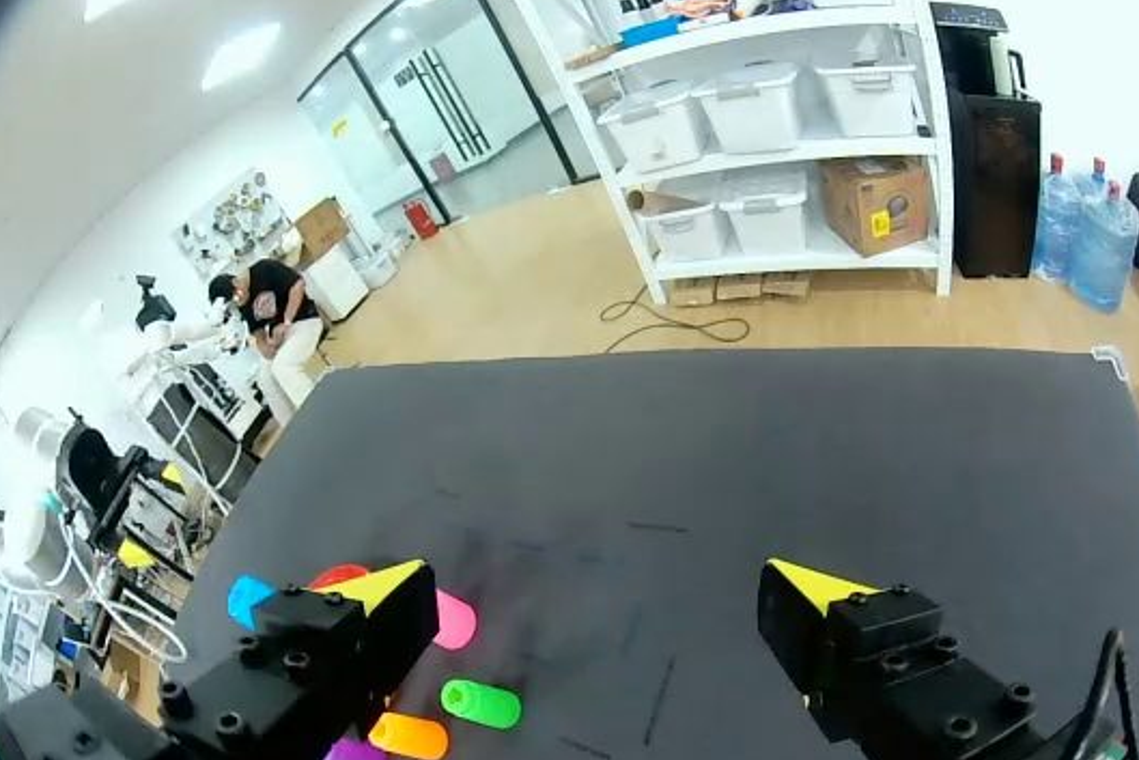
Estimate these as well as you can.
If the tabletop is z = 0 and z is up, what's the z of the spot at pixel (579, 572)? Approximately 0.0 centimetres.
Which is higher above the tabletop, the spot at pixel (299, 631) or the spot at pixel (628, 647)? The spot at pixel (299, 631).
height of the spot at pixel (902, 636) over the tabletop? Approximately 19.8 centimetres.
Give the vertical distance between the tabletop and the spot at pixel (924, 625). Approximately 19.7 centimetres.
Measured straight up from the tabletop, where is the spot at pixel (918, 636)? Approximately 19.6 centimetres.
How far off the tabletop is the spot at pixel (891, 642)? Approximately 19.9 centimetres.
